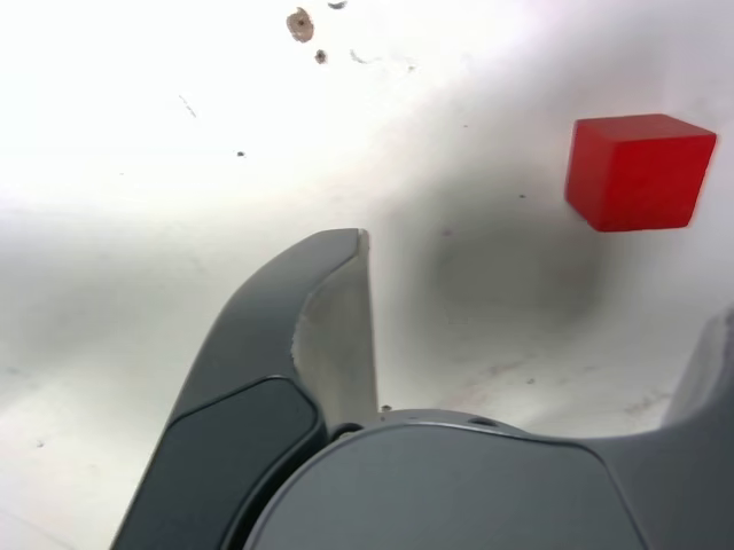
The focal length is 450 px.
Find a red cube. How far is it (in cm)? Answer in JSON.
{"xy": [638, 170], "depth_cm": 17.9}
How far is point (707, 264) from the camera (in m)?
0.246
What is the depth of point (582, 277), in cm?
25.2
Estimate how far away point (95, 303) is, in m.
0.267
